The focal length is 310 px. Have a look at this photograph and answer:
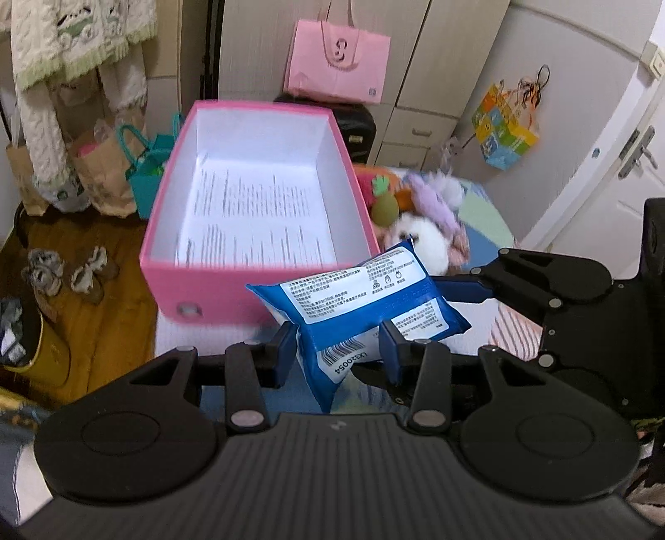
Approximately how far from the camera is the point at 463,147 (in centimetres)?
128.4

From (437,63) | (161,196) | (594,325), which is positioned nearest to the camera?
(594,325)

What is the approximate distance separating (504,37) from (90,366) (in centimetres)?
202.1

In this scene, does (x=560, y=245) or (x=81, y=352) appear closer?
(x=81, y=352)

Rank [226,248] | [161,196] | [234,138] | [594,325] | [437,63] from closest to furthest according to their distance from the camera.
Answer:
[594,325] → [161,196] → [226,248] → [234,138] → [437,63]

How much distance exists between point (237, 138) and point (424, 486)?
1.574 ft

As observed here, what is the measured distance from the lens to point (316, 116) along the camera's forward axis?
0.43 meters

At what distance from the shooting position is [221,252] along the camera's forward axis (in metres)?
0.36

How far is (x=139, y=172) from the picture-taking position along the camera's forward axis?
856 millimetres

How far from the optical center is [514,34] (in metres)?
0.85

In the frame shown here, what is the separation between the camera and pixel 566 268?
0.496ft

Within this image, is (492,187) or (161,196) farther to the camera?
(492,187)

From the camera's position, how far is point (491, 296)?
17.6 centimetres

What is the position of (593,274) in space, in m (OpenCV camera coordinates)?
(0.153, 0.011, 0.137)

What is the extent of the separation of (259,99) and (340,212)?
0.88 metres

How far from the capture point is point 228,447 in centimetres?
4.9

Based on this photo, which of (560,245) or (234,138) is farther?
(560,245)

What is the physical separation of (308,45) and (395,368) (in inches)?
39.67

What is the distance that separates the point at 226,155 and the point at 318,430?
475mm

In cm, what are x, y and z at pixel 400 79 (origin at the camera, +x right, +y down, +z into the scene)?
(25.5, -69.5, 106.4)

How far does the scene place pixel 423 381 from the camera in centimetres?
7.8

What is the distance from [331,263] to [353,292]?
21.1cm

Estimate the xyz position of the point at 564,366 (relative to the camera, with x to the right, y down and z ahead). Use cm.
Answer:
(10.3, 4.9, 10.5)
